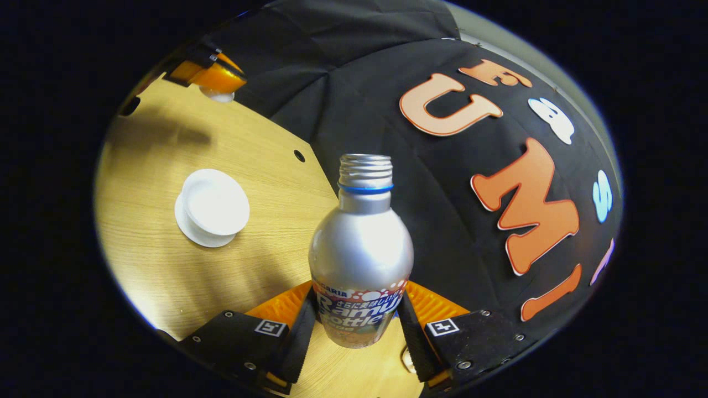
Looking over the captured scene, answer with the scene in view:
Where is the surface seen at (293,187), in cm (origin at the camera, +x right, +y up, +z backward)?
(-15.4, 4.4, -41.4)

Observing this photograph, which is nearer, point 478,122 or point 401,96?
point 478,122

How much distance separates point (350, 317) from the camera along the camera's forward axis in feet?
0.296

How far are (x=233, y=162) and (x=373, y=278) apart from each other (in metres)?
0.357

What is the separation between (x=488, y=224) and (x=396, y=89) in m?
0.532

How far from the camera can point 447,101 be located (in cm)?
39.3

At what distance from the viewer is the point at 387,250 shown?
0.082m

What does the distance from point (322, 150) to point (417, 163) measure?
31.7 centimetres

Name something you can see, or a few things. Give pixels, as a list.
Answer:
- silver aluminium water bottle [360,249]
- table [166,276]

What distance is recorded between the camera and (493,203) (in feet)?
1.130

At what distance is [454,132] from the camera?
1.282ft

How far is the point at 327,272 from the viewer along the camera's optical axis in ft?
0.272

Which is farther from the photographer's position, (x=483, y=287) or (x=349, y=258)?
(x=483, y=287)

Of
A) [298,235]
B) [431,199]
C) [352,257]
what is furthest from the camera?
[431,199]

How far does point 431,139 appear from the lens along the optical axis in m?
0.420

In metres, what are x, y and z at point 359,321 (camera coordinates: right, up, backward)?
(0.002, -0.089, -0.092)

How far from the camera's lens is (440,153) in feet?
1.350

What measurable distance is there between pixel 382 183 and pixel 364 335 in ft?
0.447
